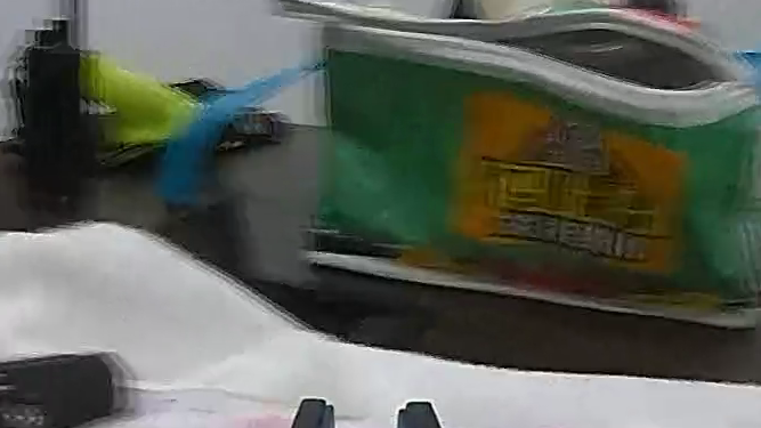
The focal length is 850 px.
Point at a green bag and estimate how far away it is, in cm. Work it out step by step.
Location: (577, 155)
Edges: (521, 295), (529, 17)
Size in pixels = √((529 − 521)² + (295 − 17)²) = 278 px
Actual size ≈ 15.5 cm
Depth = focal length × actual size ÷ size in pixels = 850 × 15.5 ÷ 278 = 47.4 cm
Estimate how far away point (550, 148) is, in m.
0.438
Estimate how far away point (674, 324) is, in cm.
44.6
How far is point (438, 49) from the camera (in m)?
0.449
